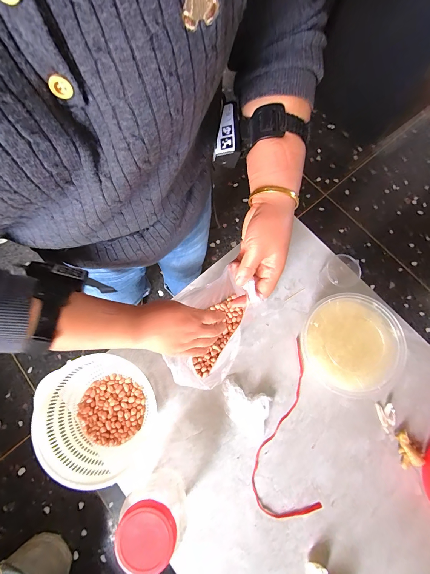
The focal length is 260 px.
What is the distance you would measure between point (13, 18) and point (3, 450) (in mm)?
1399

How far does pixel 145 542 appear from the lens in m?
0.375

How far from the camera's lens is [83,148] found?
7.16 inches

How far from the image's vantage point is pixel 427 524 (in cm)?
49.1

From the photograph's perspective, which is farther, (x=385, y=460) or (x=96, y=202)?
(x=385, y=460)

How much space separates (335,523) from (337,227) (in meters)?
1.119

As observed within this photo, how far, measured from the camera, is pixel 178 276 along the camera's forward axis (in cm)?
79.1

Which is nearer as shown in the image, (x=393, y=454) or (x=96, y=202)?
(x=96, y=202)

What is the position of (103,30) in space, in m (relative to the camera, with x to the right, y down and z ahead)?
(-0.061, -0.141, 0.144)

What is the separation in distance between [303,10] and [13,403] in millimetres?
1443

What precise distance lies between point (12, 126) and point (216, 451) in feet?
1.905

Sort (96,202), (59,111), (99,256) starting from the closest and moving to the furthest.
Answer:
1. (59,111)
2. (96,202)
3. (99,256)

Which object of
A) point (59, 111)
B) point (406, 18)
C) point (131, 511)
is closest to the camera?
point (59, 111)

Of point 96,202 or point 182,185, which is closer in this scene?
point 96,202

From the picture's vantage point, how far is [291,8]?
0.840ft

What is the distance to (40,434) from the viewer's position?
0.465 metres

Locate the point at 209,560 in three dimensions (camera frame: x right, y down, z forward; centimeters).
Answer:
(-1.1, 49.8, 47.7)

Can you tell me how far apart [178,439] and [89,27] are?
0.599 metres

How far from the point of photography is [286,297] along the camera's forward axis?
0.612 m

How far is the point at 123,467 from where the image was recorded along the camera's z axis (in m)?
0.514

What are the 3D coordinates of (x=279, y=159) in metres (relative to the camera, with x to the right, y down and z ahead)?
(0.073, -0.143, 0.294)

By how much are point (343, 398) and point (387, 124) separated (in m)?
1.344

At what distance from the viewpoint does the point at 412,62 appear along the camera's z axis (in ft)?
3.538
